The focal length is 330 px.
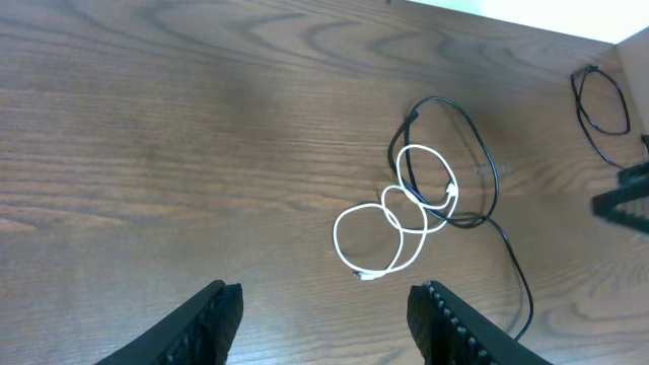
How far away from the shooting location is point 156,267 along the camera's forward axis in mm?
329

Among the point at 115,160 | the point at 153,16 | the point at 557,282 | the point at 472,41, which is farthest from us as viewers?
the point at 472,41

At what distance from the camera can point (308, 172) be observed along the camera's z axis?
0.41 meters

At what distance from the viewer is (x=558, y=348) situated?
1.604ft

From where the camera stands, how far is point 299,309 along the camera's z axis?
0.37 metres

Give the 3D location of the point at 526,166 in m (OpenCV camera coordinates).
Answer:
(0.345, -0.028, 0.565)

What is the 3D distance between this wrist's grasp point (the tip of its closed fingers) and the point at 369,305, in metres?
0.33

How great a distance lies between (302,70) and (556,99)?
0.53 meters

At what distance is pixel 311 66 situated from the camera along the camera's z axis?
0.46 m

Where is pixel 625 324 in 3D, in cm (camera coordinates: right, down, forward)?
(50.5, 24.1, 55.4)

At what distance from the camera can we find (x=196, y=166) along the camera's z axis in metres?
0.37

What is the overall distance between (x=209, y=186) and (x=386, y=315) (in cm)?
26.2

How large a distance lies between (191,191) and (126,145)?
82 mm

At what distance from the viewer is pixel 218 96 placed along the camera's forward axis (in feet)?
1.30

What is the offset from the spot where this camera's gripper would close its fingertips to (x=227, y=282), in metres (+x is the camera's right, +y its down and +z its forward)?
(-0.105, 0.072, 0.254)

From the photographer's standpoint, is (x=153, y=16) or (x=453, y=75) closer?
(x=153, y=16)

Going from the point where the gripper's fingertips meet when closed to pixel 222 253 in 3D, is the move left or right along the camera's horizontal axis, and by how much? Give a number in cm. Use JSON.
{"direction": "left", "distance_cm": 11.2}

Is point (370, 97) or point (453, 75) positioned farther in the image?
point (453, 75)

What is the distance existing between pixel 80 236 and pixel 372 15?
0.49 m

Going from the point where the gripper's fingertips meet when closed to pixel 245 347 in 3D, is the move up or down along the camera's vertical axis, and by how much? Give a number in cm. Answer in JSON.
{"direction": "down", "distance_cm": 13.7}

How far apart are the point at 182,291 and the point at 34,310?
0.391 ft

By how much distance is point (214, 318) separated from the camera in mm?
82

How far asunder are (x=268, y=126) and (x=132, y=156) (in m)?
0.15

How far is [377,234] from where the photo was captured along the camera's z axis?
42.8 cm

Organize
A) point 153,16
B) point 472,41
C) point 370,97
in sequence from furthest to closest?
point 472,41, point 370,97, point 153,16

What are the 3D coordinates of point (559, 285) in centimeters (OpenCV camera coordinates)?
(37.1, 16.4, 52.2)

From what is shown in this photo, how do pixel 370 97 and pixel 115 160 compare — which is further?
pixel 370 97
